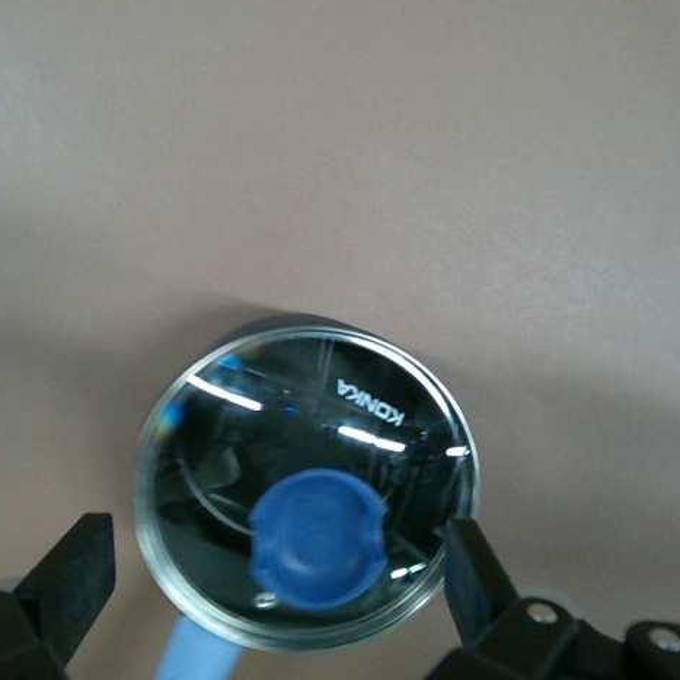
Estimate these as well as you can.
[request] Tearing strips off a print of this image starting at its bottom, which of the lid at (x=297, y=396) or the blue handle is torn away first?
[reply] the blue handle
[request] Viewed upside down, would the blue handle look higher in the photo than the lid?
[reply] yes
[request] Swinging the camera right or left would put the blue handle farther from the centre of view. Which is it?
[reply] right
